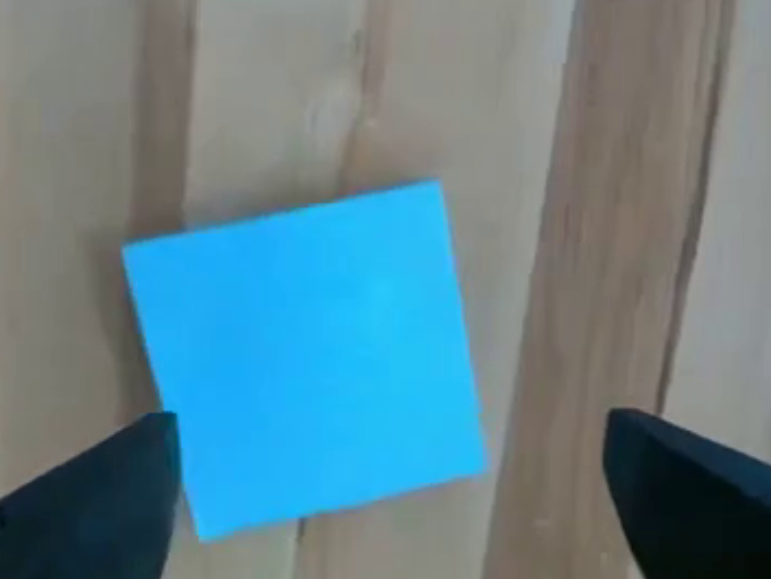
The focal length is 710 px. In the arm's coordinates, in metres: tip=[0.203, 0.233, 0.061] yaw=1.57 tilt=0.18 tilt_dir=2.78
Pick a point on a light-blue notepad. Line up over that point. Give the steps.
Light-blue notepad: pixel (300, 304)
Going straight down, the gripper lands at: (361, 345)
Offset right in the picture ≈ -0.014 m
Offset up in the picture ≈ 0.011 m
Picture right, in the arm's axes = (cos(yaw), sin(yaw)) = (cos(1.57), sin(1.57)) = (0.001, 1.000)
Picture up, in the arm's axes = (-sin(yaw), cos(yaw)) = (-1.000, 0.001)
Move = offset right × picture right + offset up × picture up = -0.014 × (0.001, 1.000) + 0.011 × (-1.000, 0.001) = (-0.011, -0.014) m
Goal = tip + move = (0.203, 0.233) + (-0.011, -0.014) = (0.192, 0.219) m
Length of the move = √((-0.011)² + (-0.014)²) = 0.018 m
Lined up to begin with (within 0.02 m)? 0.018 < 0.02, so yes
